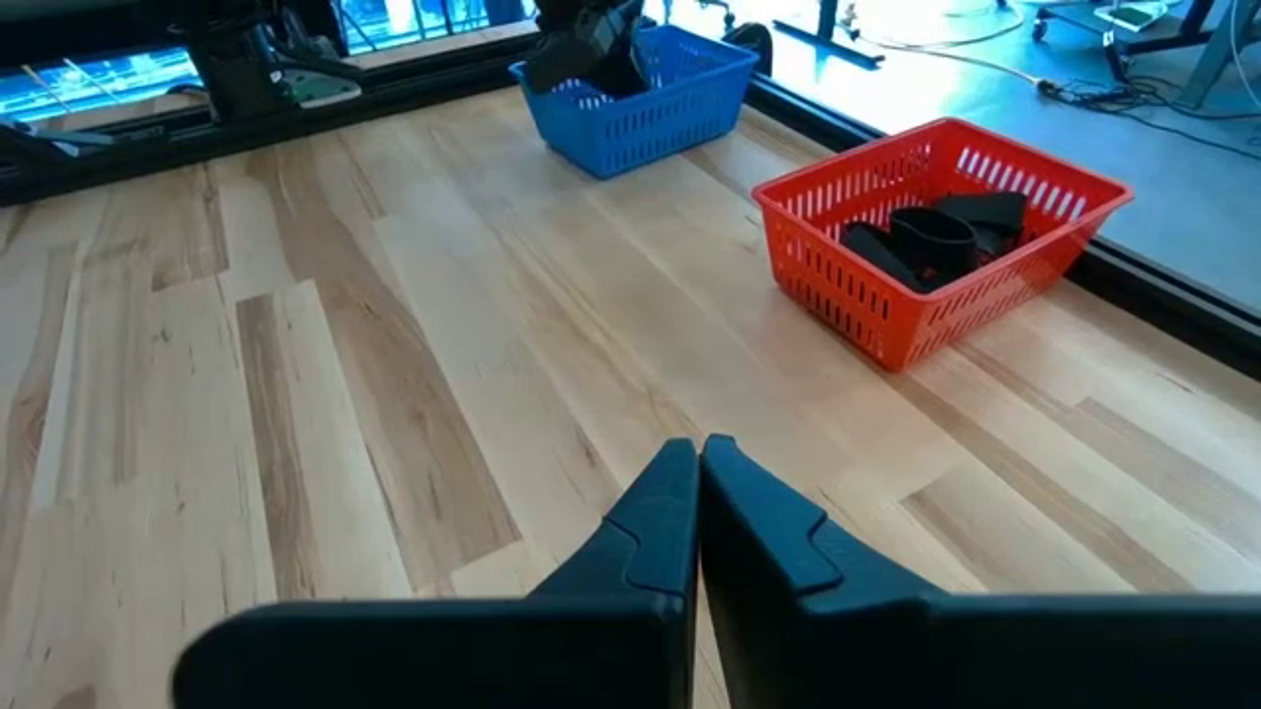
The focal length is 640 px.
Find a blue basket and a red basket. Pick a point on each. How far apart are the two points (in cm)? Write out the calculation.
Blue basket: at (611, 134), depth: about 42.2 cm
Red basket: at (948, 158), depth: about 37.3 cm
Difference in the image plane: about 20.2 cm
Depth difference = 42.2 - 37.3 = 4.9 cm
Distance = sqrt(difference in the image plane^2 + depth difference^2) = sqrt(20.2^2 + 4.9^2) = 20.8 cm
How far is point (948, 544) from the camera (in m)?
0.238
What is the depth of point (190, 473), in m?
0.277
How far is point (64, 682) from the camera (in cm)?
21.4
